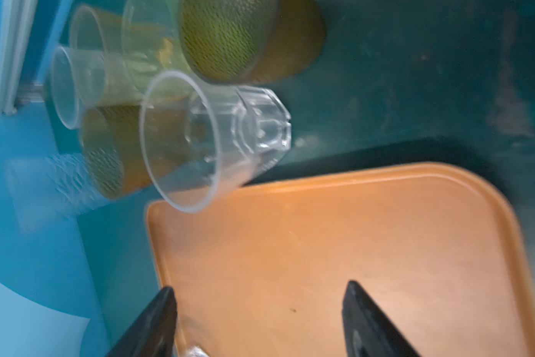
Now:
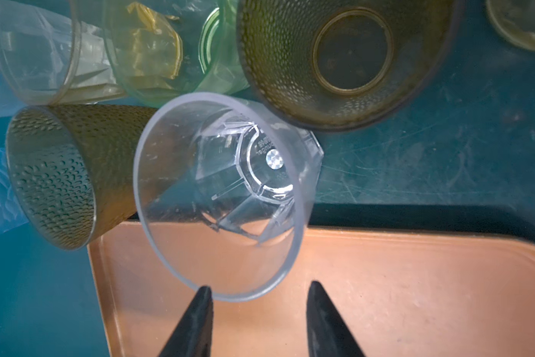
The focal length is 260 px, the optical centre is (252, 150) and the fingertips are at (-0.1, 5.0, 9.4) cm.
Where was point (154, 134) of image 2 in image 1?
[149, 111]
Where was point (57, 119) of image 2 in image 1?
[101, 113]
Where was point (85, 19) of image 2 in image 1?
[113, 49]
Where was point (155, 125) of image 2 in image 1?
[147, 104]
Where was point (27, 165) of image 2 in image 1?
[93, 150]
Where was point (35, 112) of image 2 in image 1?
[91, 112]
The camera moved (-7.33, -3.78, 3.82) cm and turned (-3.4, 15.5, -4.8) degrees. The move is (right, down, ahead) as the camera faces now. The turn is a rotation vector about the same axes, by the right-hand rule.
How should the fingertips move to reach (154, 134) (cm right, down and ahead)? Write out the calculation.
Same point in image 1: (149, 111)
Lens distortion: small
Without the rotation = (149, 111) rotated by (3.4, -15.5, 4.8) degrees = (59, 74)
Disparity in x = 59 − 154 = -95 px
Pixels from centre = 59 − 252 = -193 px
Depth = (focal length × move right − pixels from centre × move ahead) ÷ disparity = (260 × (-7.33) − (-193) × 3.82) ÷ (-95) = (-1905.8 − (-737.26)) ÷ (-95) = -1168.54 ÷ (-95) = 12.3 cm
Right of the camera = (x − centre x) × depth ÷ focal length = (154 − 252) × 12.3 ÷ 260 = -4.6 cm
Down from the camera = (y − centre y) × depth ÷ focal length = (134 − 150) × 12.3 ÷ 260 = -0.8 cm
From the fingertips = (right, down, depth) − fingertips = (-4.6, -0.8, 12.3) − (-0.1, 5.0, 9.4) = (-4.5, -5.8, 2.9) cm
Between the fingers? no
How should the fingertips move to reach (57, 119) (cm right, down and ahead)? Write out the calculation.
Same point in image 1: (101, 113)
Lens distortion: small
Without the rotation = (101, 113) rotated by (3.4, -15.5, 4.8) degrees = (-11, 67)
Disparity in x = -11 − 57 = -68 px
Pixels from centre = -11 − 252 = -263 px
Depth = (focal length × move right − pixels from centre × move ahead) ÷ disparity = (260 × (-7.33) − (-263) × 3.82) ÷ (-68) = (-1905.8 − (-1004.66)) ÷ (-68) = -901.14 ÷ (-68) = 13.3 cm
Right of the camera = (x − centre x) × depth ÷ focal length = (57 − 252) × 13.3 ÷ 260 = -10.0 cm
Down from the camera = (y − centre y) × depth ÷ focal length = (119 − 150) × 13.3 ÷ 260 = -1.6 cm
From the fingertips = (right, down, depth) − fingertips = (-10.0, -1.6, 13.3) − (-0.1, 5.0, 9.4) = (-9.9, -6.6, 3.9) cm
Between the fingers? no
